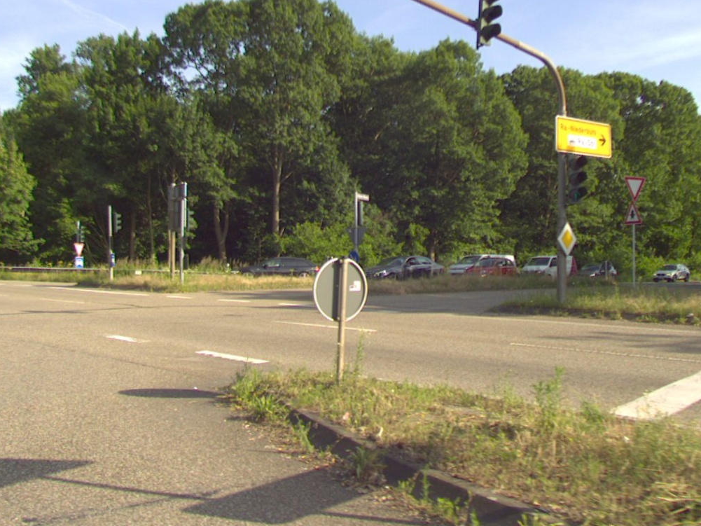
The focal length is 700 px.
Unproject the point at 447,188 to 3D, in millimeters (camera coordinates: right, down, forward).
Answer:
(8752, -6626, 63222)

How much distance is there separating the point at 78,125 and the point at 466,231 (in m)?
39.3

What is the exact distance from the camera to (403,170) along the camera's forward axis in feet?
198

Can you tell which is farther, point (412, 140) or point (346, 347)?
point (412, 140)

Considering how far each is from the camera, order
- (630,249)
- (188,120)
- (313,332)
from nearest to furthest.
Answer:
(313,332) → (188,120) → (630,249)

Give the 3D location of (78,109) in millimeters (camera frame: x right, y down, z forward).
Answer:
(-26619, -14586, 67980)

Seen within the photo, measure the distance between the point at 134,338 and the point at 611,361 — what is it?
7.67 meters

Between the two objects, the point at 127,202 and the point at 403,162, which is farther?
the point at 403,162

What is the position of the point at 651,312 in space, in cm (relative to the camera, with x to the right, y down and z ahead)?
(621, 99, 1446)

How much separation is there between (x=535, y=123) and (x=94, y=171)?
148 feet

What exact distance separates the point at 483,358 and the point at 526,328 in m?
3.81

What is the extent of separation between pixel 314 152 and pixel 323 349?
53.0m

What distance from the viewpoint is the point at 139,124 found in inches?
2050

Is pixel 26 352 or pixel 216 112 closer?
pixel 26 352

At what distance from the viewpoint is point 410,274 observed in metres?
26.4

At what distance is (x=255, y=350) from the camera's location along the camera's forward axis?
34.9 feet

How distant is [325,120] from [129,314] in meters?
55.3

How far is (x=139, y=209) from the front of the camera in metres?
67.1

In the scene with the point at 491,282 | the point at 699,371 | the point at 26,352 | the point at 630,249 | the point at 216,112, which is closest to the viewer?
the point at 699,371

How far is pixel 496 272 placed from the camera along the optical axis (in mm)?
30242

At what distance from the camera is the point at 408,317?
607 inches

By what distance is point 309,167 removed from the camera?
73.3 metres

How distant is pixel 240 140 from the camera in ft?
190
